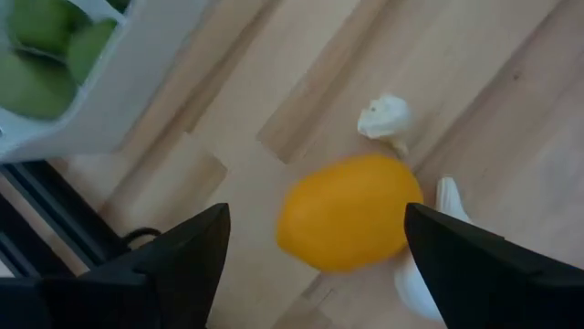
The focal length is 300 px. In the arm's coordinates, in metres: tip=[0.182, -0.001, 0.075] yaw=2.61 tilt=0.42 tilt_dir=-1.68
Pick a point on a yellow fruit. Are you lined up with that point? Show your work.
Yellow fruit: pixel (341, 232)
Where the gripper would land: (328, 208)
Gap right in the picture ≈ 0.006 m
Gap up in the picture ≈ -0.012 m
Picture right, in the arm's axes = (cos(yaw), sin(yaw)) = (cos(2.61), sin(2.61)) = (-0.862, 0.507)
Picture up, in the arm's axes = (-sin(yaw), cos(yaw)) = (-0.507, -0.862)
Move = gap right * picture right + gap up * picture up = 0.006 * (-0.862, 0.507) + (-0.012) * (-0.507, -0.862) = (0.001, 0.013) m
New position = tip + move = (0.182, -0.001) + (0.001, 0.013) = (0.183, 0.012) m
Distance to move = sqrt(0.001^2 + 0.013^2) = 0.013 m
Lined up (within 0.02 m)? 0.013 < 0.02, so yes
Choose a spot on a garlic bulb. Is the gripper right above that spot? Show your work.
Garlic bulb: pixel (384, 123)
Where the gripper would land: (328, 208)
Gap right in the picture ≈ 0.029 m
Gap up in the picture ≈ 0.045 m
Picture right, in the arm's axes = (cos(yaw), sin(yaw)) = (cos(2.61), sin(2.61)) = (-0.862, 0.507)
Picture up, in the arm's axes = (-sin(yaw), cos(yaw)) = (-0.507, -0.862)
Move = gap right * picture right + gap up * picture up = 0.029 * (-0.862, 0.507) + 0.045 * (-0.507, -0.862) = (-0.048, -0.024) m
New position = tip + move = (0.182, -0.001) + (-0.048, -0.024) = (0.134, -0.025) m
Distance to move = sqrt((-0.048)^2 + (-0.024)^2) = 0.054 m
Lined up (within 0.02 m)? 0.054 >= 0.02, so no
